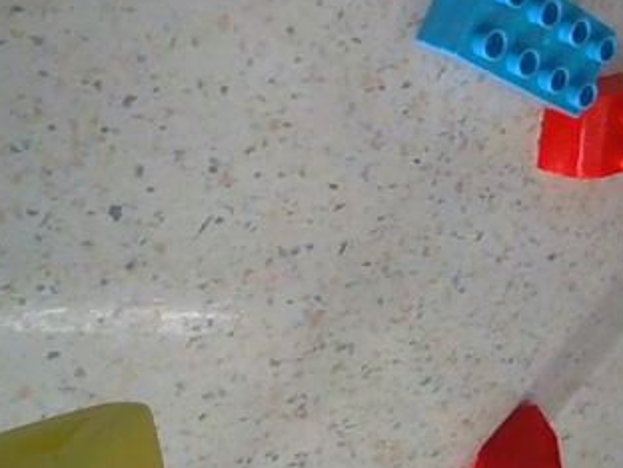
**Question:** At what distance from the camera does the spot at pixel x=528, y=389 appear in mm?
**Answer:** 332

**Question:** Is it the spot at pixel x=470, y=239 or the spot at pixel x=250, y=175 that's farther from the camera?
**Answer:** spot at pixel x=470, y=239

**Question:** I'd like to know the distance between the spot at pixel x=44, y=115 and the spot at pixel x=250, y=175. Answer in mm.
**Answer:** 56

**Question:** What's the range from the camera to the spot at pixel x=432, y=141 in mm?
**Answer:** 246

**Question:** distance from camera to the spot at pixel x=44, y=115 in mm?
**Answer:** 184

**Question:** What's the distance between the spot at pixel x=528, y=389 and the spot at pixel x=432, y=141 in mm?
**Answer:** 141

